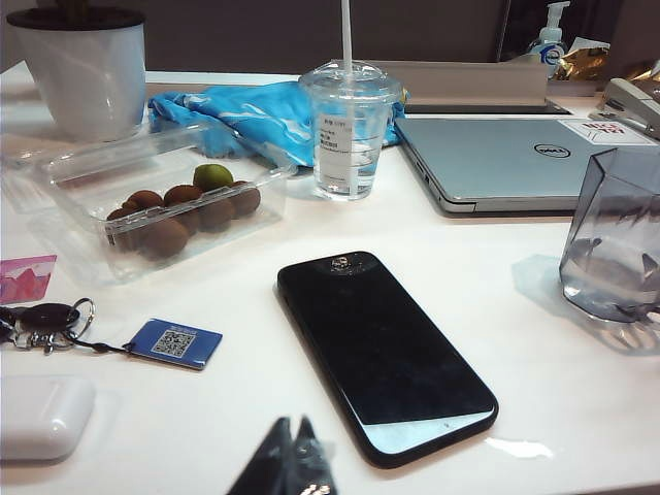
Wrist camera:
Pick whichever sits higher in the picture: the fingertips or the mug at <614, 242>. The mug at <614, 242>.
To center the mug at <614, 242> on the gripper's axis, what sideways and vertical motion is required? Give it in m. Right by 0.184 m / down by 0.064 m.
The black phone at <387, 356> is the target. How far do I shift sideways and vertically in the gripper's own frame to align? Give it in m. Right by 0.037 m / down by 0.113 m.
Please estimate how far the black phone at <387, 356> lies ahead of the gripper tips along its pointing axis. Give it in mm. ~150 mm.
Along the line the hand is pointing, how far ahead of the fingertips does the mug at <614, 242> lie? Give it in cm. ~20.3 cm.
